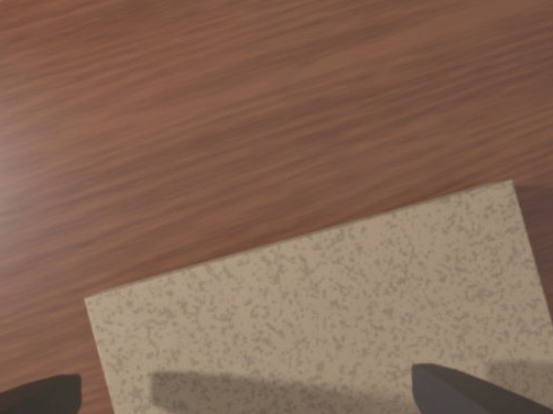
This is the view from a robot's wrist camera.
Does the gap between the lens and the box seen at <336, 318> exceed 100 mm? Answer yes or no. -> Yes
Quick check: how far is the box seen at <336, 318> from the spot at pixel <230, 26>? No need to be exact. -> 127 mm
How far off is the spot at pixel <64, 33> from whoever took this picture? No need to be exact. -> 207 mm
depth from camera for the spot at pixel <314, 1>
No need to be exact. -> 212 mm
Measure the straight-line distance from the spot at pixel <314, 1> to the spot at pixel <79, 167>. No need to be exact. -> 121 mm
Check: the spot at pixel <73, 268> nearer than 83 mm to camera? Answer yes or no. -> No
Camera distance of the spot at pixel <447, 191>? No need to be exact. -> 213 mm
